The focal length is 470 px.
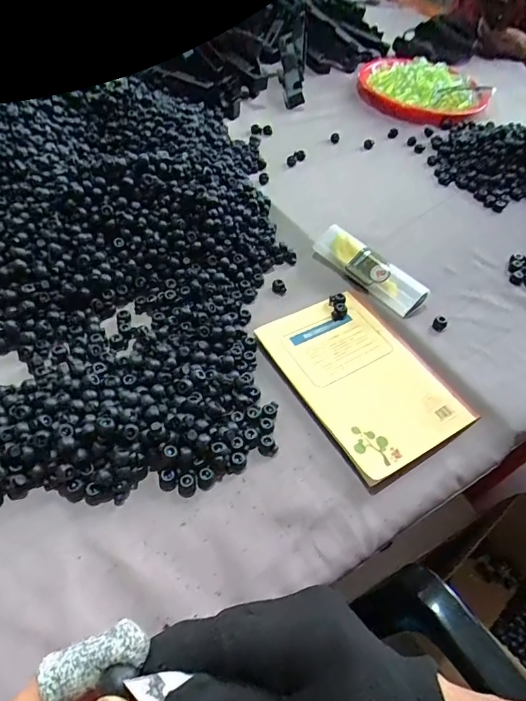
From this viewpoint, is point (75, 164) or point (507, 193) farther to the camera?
point (507, 193)

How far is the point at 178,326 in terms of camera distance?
51.9 centimetres

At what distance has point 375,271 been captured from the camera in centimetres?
56.7

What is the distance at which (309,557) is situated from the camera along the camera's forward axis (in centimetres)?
38.2

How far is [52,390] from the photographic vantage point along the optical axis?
0.436 m

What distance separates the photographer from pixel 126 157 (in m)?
0.577

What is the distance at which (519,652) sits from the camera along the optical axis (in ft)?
2.645

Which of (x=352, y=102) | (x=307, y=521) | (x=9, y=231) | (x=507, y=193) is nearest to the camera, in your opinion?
(x=307, y=521)

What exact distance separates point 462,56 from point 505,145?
1.316ft

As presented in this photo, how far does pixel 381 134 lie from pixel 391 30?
0.540 metres

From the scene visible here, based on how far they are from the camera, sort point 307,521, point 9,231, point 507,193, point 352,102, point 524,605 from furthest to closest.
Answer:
point 352,102, point 524,605, point 507,193, point 9,231, point 307,521

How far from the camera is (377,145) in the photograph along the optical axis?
813 millimetres

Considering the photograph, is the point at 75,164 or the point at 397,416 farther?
the point at 75,164

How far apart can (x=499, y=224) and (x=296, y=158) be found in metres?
0.328

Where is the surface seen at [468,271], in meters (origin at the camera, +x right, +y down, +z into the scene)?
(0.269, -0.104, 0.610)

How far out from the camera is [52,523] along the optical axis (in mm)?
379

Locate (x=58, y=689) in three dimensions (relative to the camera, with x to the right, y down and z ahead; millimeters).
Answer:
(-82, 136, 187)

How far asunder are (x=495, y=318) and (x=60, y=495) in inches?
19.88

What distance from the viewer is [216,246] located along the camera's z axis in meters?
0.576

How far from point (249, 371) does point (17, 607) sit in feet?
0.910

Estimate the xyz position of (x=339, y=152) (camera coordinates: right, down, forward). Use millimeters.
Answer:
(132, -341, 800)

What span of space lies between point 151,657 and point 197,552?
186 mm

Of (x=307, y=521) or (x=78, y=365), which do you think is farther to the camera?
(x=78, y=365)
